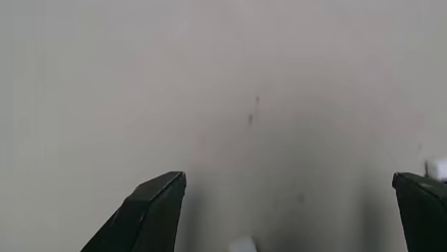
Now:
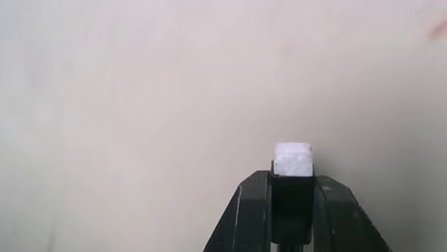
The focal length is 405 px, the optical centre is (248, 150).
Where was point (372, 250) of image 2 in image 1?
on the gripper
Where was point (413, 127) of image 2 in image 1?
out of view
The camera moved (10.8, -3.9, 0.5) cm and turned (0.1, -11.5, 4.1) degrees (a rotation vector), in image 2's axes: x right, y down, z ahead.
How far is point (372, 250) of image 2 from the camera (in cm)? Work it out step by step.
In image 1: it moves with the camera, so can't triangulate
Depth by eye ≈ 8.9 cm
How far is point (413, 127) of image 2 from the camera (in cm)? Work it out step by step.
In image 1: out of view, so can't triangulate
Depth by eye ≈ 14.2 cm
